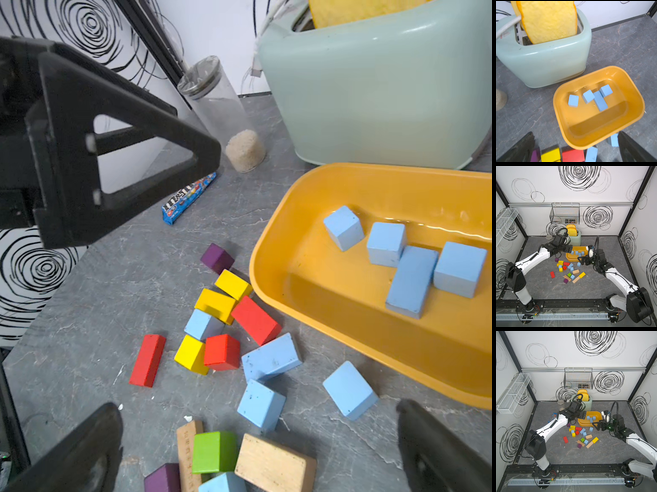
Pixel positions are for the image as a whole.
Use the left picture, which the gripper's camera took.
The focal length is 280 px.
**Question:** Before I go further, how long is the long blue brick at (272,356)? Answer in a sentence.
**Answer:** In the real world, the longest dimension of the long blue brick at (272,356) is about 0.060 m.

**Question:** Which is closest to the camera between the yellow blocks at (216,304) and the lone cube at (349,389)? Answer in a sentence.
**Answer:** From the camera's viewpoint, the closer of the yellow blocks at (216,304) and the lone cube at (349,389) is the lone cube.

